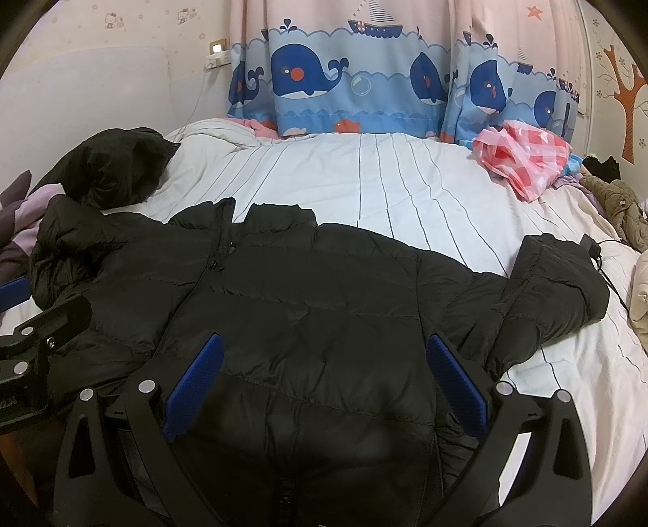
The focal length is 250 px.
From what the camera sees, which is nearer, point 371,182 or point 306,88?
point 371,182

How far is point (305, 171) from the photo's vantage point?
625 millimetres

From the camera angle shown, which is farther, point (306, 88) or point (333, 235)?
point (306, 88)

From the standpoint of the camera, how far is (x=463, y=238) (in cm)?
36.4

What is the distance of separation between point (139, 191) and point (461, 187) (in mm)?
843

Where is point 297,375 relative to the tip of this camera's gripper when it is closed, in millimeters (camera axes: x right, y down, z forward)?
(-21, 45, 39)

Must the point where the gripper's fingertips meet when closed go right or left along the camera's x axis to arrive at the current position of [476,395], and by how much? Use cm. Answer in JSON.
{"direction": "right", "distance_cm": 4.8}

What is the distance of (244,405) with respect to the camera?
0.478ft

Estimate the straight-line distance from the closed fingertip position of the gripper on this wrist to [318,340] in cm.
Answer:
7.6

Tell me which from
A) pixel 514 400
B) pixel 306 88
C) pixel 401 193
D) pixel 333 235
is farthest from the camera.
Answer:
pixel 306 88

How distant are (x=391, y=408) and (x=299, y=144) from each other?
808 millimetres

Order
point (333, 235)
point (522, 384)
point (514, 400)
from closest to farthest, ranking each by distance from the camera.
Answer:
point (514, 400), point (522, 384), point (333, 235)

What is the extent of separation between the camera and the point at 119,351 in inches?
6.11

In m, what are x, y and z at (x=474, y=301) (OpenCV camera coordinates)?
(0.158, 0.040, 0.226)

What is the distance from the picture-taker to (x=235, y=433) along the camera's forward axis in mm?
128

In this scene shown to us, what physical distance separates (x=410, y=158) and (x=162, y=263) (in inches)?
25.67

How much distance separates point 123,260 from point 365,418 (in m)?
0.381

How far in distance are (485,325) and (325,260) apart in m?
0.197

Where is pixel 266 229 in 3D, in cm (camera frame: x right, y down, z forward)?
(-8.7, -5.1, 36.3)

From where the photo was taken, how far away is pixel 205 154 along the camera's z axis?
0.684m

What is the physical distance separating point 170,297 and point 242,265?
0.100 m

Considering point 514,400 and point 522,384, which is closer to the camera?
point 514,400

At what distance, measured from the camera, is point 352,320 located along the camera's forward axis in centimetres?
22.3

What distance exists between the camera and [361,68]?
0.707 meters

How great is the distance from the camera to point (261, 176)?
62.0 centimetres

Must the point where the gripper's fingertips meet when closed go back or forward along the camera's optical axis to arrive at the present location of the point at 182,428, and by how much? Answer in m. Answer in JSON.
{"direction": "back", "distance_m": 0.069}

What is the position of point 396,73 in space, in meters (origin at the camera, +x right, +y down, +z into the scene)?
(0.270, -0.714, 0.707)
